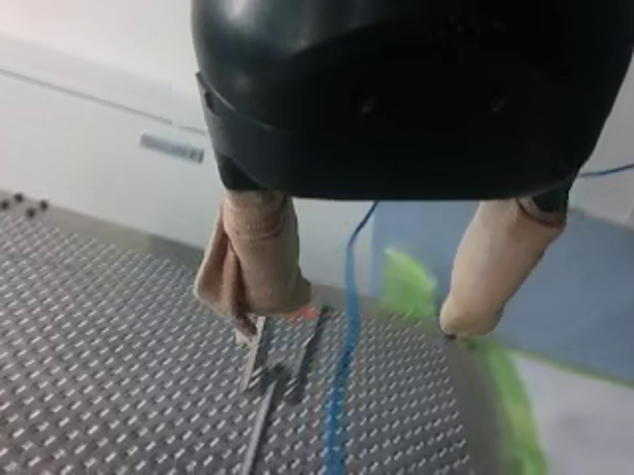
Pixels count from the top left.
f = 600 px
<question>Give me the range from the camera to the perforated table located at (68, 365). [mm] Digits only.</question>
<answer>472</answer>
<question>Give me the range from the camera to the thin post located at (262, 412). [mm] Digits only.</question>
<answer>334</answer>
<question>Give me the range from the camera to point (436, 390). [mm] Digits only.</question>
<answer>580</answer>
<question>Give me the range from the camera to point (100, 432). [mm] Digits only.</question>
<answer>416</answer>
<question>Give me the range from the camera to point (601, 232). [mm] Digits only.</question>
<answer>1113</answer>
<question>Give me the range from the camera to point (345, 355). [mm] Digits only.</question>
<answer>600</answer>
